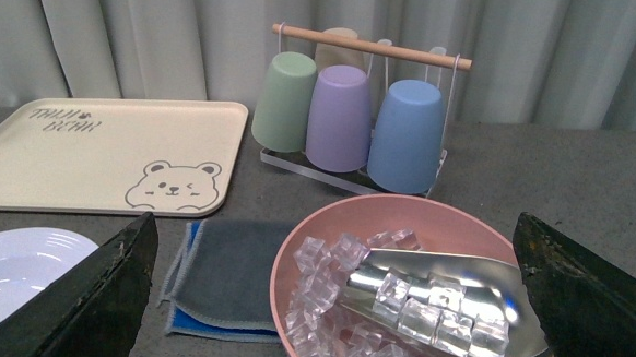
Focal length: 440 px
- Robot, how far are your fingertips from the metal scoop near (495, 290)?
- 262 mm
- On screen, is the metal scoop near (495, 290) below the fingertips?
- yes
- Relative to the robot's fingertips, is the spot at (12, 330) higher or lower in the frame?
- lower
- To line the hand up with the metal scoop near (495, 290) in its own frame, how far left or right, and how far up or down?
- right: 136 mm; down: 183 mm
